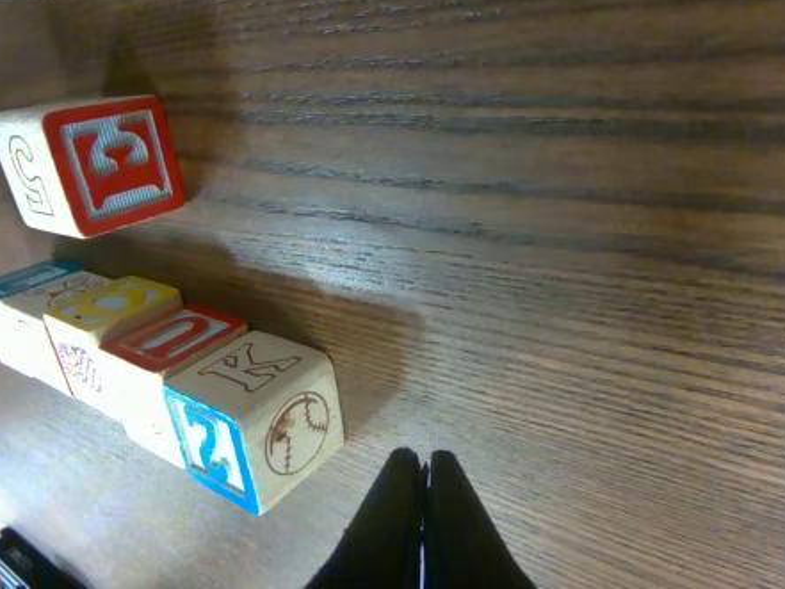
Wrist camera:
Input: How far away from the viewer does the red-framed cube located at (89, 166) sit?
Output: I'd estimate 136 mm.
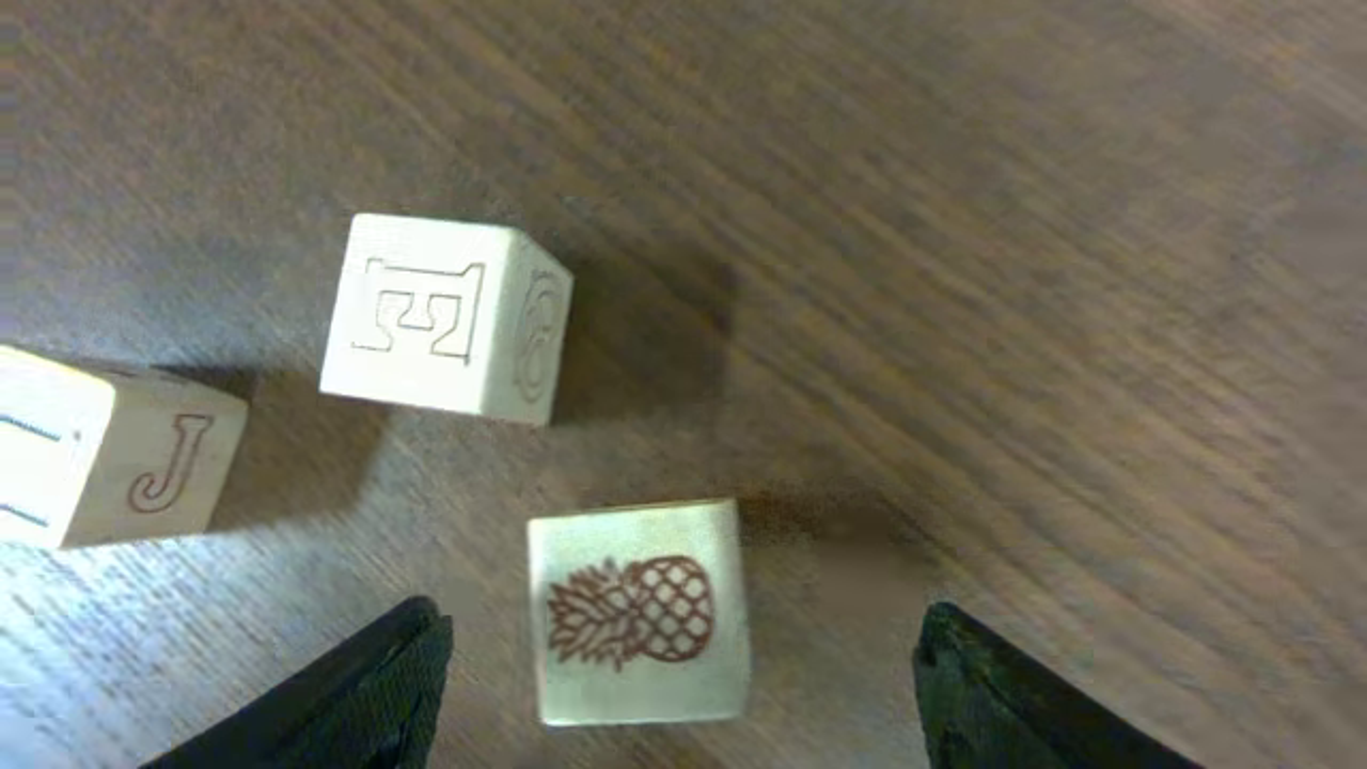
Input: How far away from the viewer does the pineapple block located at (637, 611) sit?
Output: I'd estimate 99 mm.
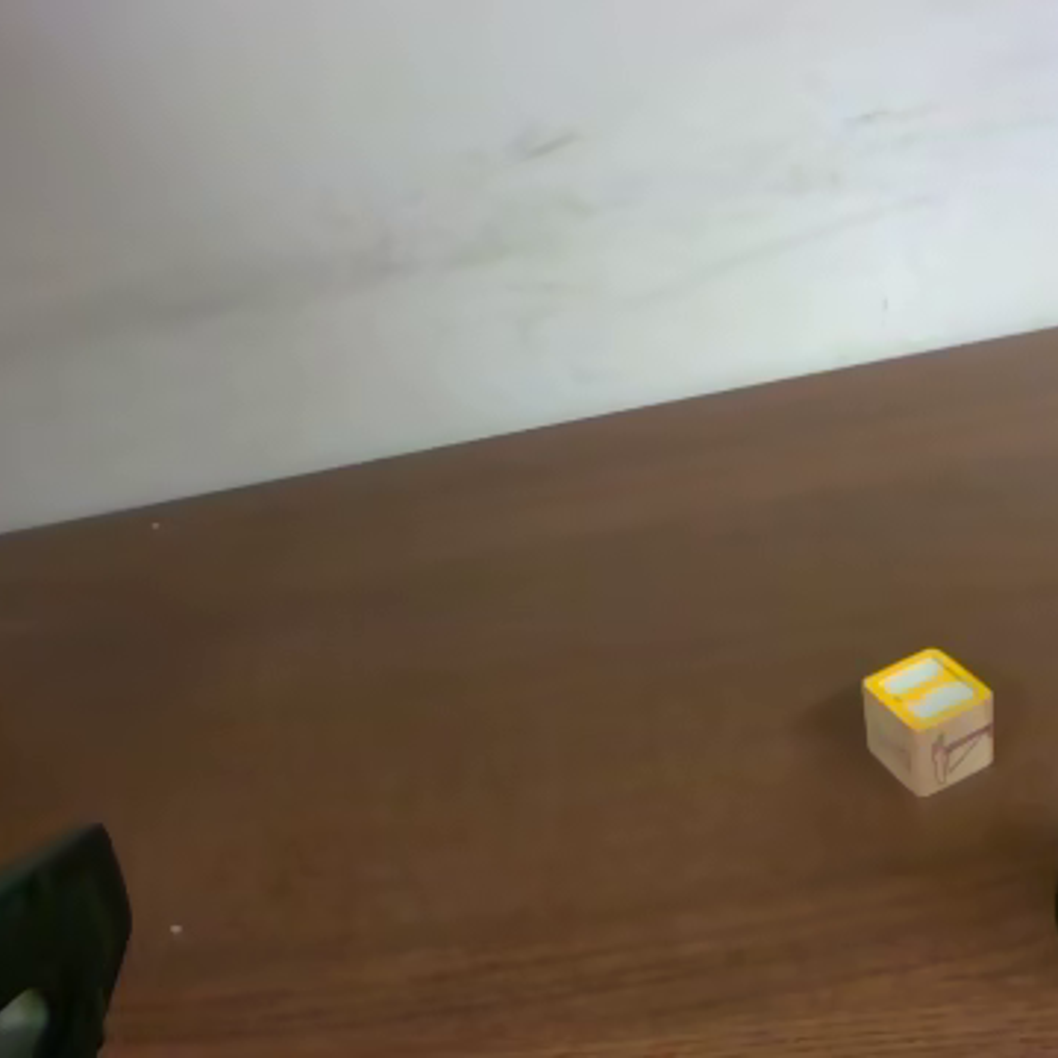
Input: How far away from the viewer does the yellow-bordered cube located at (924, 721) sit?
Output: I'd estimate 293 mm.
